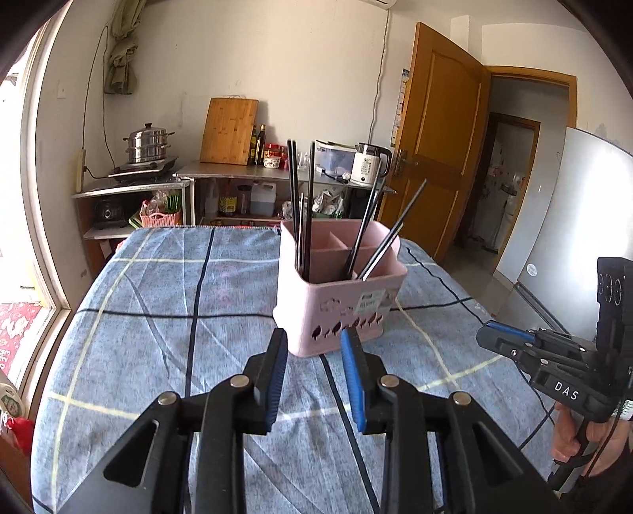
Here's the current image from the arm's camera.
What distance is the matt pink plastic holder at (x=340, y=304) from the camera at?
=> I'd estimate 0.26 m.
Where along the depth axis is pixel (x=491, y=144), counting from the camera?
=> Maybe 2.24 m.
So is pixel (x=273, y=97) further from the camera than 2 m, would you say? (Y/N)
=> N
